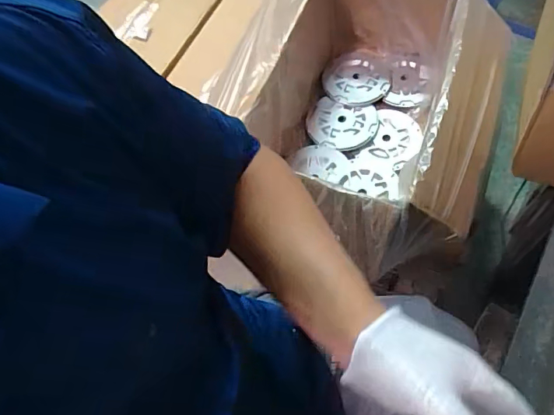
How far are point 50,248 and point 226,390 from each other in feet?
0.608

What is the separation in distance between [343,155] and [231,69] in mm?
244

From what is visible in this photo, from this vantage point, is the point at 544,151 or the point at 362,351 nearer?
the point at 362,351

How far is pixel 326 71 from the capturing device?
928mm

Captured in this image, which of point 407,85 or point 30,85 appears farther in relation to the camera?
point 407,85

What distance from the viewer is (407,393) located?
0.277m

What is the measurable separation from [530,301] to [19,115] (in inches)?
25.59

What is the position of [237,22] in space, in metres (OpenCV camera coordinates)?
(-0.083, -0.455, 1.123)

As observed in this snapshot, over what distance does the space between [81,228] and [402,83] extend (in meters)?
0.768

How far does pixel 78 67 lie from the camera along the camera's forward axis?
0.808 ft

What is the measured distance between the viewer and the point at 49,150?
0.768 ft

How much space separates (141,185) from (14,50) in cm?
8.6

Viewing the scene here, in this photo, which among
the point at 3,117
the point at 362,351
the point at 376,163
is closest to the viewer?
the point at 3,117

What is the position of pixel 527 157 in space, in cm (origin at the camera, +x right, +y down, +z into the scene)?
(39.3, -7.8, 63.6)

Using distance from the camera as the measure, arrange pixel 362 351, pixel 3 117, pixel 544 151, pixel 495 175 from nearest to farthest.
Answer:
pixel 3 117 < pixel 362 351 < pixel 544 151 < pixel 495 175

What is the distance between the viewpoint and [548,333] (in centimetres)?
56.3

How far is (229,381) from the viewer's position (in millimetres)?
362

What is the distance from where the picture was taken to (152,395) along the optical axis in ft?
0.917

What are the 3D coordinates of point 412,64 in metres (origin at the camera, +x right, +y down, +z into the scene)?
(0.284, -0.296, 0.879)

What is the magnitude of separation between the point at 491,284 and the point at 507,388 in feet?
2.378

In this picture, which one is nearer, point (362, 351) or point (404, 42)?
point (362, 351)

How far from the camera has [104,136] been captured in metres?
0.256

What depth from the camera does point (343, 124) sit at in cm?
85.5
